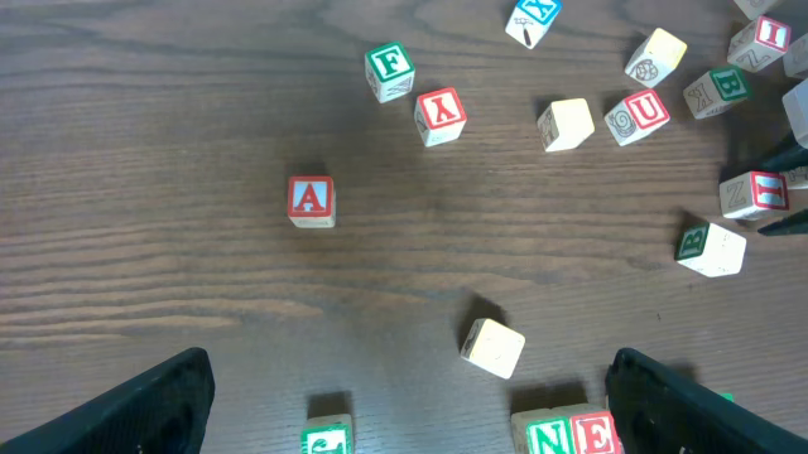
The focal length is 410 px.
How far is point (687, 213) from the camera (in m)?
0.340
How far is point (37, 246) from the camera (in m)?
0.290
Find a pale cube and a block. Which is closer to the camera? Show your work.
Pale cube: at (711, 250), depth ≈ 30.0 cm
Block: at (495, 342), depth ≈ 27.3 cm
Compare the depths: 27.3 < 30.0
Closer to the camera: block
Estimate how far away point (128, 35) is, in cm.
33.6
